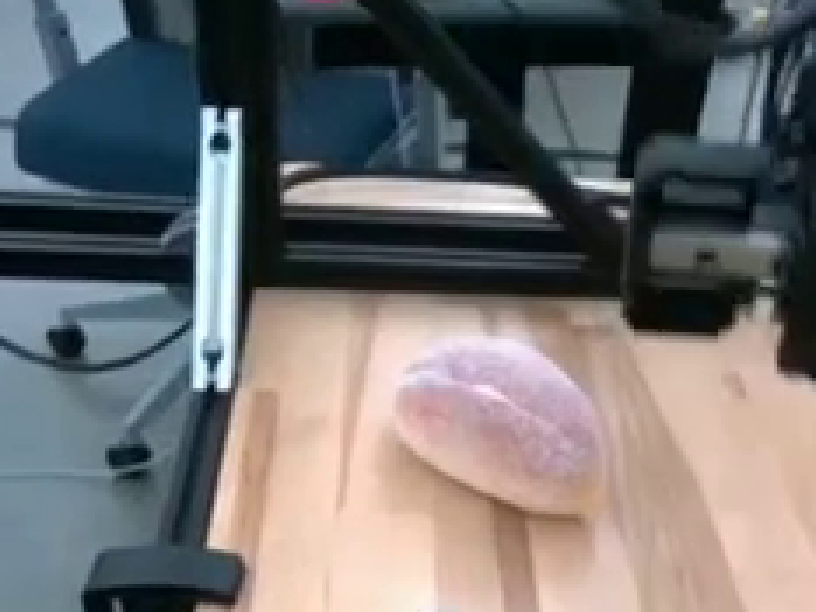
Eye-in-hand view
Prompt: Can you estimate how wide the bread roll at [499, 421] actually is?
[1] 68 mm
[2] 136 mm
[3] 34 mm
Response: 1

Prompt: Tell me the distance from the viewpoint to the bread roll at [499, 421].
[1] 143 mm
[2] 271 mm
[3] 963 mm
[4] 510 mm
Response: 4

Prompt: Need the bread roll at [499, 421]'s length.
[1] 101 mm
[2] 160 mm
[3] 64 mm
Response: 1

